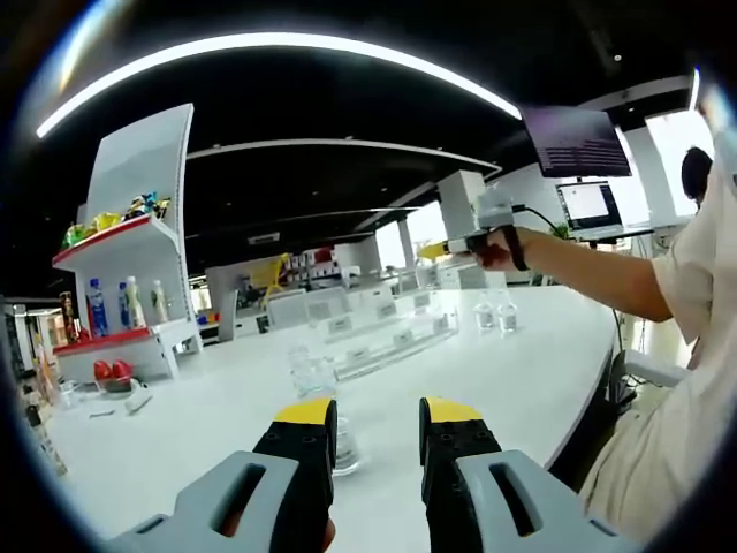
For the log: distance between the surface at (400, 214) and the surface at (494, 370)? Tell me briefly.
Somewhere around 5.64m.
depth from camera for the surface at (400, 214)
Answer in a sentence.
That's 5.70m.
How much farther off is the surface at (359, 143) than the surface at (531, 334)? Tell me briefly.
About 2.49m further away.
Find the depth of the surface at (571, 207). Answer in a sentence.
I'd say 0.76m.
How far is the surface at (494, 370) from where the picture was taken? Answer in a sentence.
It's about 0.34m away.
The surface at (242, 150) or the surface at (470, 240), farther from camera? Tell me briefly.
the surface at (242, 150)
Between the surface at (242, 150) and the surface at (531, 334), how far is it? Tell me briefly.
About 3.45m.
What's the straight distance from the surface at (470, 240) over to the surface at (359, 143)? Answer in a sentence.
They're about 3.13m apart.
